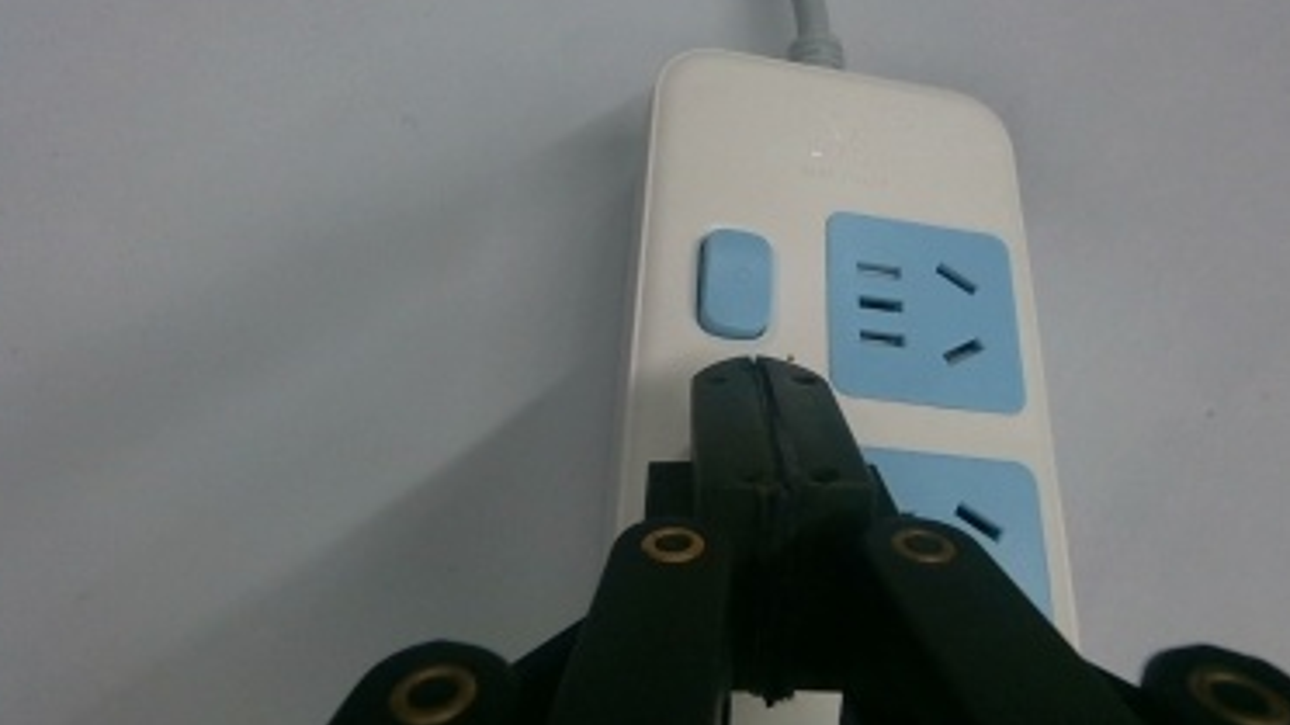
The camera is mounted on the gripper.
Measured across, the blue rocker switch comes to 1.2 centimeters.
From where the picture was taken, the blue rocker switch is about 12.1 centimeters away.
